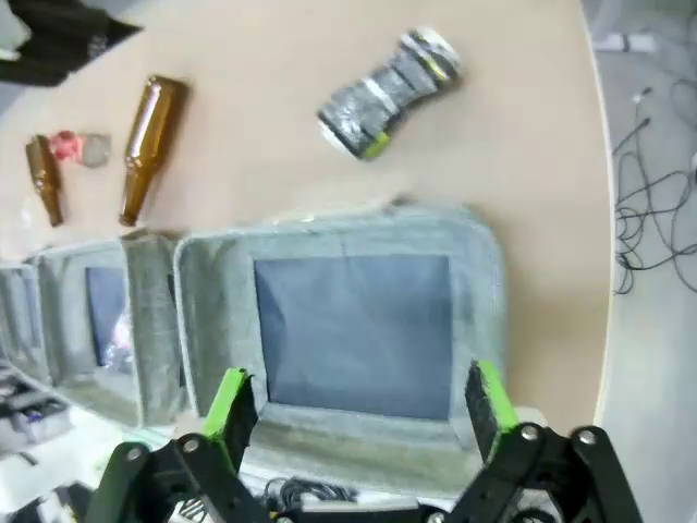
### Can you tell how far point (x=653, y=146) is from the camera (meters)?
about 0.881 m

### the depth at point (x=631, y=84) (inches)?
about 34.6 in

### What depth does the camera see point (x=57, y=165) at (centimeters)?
about 56.4 cm

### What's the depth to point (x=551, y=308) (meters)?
about 0.317 m

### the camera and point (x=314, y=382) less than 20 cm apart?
no

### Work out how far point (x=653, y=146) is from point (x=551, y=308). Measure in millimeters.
about 1001 mm

